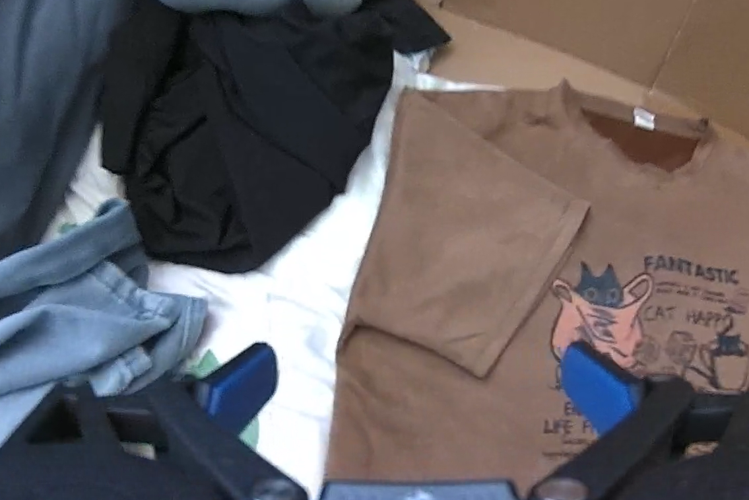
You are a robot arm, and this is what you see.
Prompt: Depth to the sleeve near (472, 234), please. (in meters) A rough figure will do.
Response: 0.41 meters

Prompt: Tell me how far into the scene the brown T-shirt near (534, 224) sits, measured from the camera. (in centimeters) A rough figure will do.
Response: 42 centimeters

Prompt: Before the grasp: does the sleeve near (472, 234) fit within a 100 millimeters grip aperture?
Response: No

